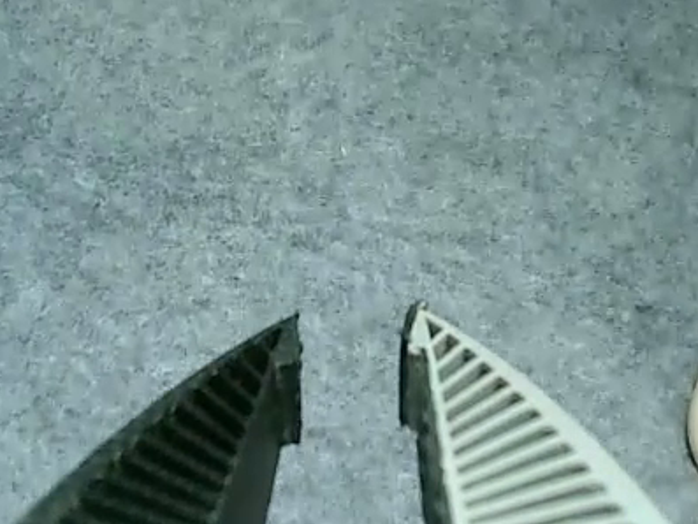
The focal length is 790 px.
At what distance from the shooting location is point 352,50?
0.707ft

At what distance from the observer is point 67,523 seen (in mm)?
86

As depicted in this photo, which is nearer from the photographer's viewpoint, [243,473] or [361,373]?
[243,473]

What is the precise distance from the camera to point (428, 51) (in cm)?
21.7

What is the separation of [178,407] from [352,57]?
0.132 metres

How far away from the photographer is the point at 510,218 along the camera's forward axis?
0.699 ft

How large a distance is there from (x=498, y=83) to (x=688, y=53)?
0.182 ft

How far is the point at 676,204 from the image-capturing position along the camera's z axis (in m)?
0.217

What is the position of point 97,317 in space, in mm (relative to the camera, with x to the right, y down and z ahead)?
(-64, 14, 202)

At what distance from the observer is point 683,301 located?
213mm

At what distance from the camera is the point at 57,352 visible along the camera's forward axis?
0.658 feet

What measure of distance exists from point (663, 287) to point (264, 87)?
120mm

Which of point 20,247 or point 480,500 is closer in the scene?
point 480,500

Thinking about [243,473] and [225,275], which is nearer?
[243,473]

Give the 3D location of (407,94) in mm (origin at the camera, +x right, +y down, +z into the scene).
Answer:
(16, -46, 215)

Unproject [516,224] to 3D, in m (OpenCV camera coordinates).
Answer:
(0.045, -0.010, 0.213)

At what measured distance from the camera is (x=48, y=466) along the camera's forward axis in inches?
7.75

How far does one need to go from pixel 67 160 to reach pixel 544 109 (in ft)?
0.423

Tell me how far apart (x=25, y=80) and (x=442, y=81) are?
0.112m

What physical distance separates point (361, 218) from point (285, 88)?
41mm

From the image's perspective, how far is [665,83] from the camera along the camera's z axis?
221 mm
